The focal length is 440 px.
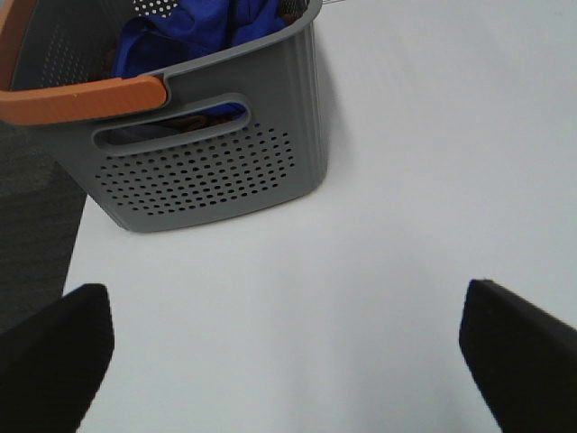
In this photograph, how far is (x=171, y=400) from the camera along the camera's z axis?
1.177 ft

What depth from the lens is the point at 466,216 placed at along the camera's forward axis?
1.359 ft

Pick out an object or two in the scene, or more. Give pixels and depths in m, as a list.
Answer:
- royal-blue towel (194, 27): 0.497 m
- orange handle (85, 98): 0.301 m
- grey perforated basket (207, 171): 0.388 m

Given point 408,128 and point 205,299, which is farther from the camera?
point 408,128

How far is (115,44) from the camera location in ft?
2.030

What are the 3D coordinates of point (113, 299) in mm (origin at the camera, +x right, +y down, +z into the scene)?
(-165, 98, 425)

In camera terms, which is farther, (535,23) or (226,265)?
(535,23)

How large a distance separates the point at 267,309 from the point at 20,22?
341 millimetres

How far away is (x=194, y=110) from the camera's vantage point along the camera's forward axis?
32.4 centimetres

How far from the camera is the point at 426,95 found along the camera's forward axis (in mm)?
522

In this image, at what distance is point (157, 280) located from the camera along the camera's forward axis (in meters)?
0.430

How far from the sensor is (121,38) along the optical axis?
1.801 feet

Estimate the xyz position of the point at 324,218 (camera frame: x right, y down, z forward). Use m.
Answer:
(0.037, 0.022, 0.440)

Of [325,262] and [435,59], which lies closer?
[325,262]

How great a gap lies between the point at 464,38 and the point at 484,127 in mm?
162

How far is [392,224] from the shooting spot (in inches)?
16.64

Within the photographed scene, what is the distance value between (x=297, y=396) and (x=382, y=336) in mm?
82

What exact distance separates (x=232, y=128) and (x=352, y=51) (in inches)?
12.34
